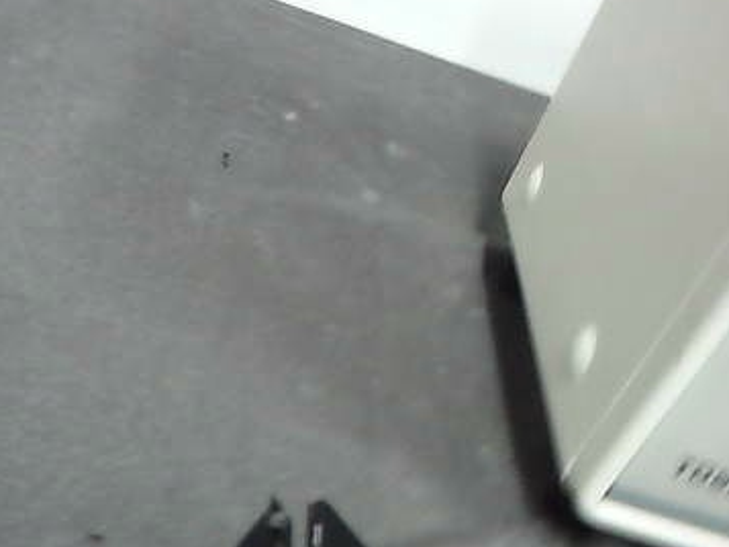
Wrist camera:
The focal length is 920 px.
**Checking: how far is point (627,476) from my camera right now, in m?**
0.277 m

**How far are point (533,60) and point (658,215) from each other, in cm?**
43.7 cm

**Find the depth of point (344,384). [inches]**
13.5 in

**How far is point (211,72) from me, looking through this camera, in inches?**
21.2 in

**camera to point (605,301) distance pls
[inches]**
12.4 in

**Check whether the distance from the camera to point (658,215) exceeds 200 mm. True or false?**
true

